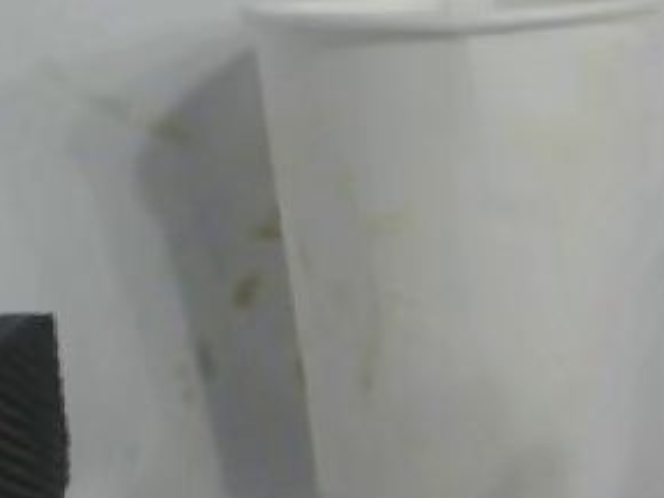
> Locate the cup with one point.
(453, 250)
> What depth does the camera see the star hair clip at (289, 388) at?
I can't see the star hair clip here.
